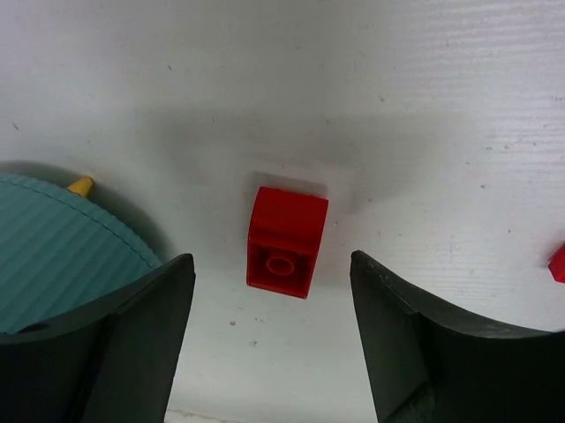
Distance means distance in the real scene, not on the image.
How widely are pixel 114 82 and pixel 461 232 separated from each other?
164 millimetres

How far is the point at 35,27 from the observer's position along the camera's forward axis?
134mm

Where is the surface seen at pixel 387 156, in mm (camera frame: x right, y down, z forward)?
(42, -23, 140)

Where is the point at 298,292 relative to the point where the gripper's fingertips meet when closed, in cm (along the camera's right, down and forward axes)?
(1.2, 2.0, 2.5)

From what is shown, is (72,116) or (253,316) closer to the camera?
(72,116)

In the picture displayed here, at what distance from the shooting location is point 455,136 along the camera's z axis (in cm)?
12.9

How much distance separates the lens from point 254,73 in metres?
0.129

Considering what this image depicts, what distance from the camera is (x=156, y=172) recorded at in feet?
0.558

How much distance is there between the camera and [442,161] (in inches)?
5.39

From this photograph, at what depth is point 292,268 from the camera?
6.44 inches

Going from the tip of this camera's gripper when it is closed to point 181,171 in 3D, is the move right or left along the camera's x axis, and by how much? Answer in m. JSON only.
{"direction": "left", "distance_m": 0.044}

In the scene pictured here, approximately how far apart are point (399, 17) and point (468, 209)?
0.276 ft

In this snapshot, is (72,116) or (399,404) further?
(72,116)

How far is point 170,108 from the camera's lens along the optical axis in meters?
0.146

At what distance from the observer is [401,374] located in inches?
3.35

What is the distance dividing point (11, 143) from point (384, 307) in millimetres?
195

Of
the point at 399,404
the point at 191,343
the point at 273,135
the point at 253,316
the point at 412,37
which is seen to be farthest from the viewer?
the point at 191,343

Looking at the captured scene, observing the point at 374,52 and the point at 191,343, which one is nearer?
the point at 374,52

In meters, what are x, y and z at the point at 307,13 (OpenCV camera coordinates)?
(0.008, -0.065, 0.113)

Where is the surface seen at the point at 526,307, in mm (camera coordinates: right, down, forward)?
(127, 49, 180)

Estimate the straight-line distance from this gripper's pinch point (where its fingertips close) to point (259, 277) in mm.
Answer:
30

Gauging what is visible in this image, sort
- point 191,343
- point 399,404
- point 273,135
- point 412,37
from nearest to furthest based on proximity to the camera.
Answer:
point 399,404 → point 412,37 → point 273,135 → point 191,343

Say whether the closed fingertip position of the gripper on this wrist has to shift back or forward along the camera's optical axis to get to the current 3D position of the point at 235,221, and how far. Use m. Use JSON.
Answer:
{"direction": "forward", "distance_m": 0.033}

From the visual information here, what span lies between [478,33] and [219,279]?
0.179m

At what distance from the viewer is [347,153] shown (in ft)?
0.470

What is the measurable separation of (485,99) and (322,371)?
22.7 cm

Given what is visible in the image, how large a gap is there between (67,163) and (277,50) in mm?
127
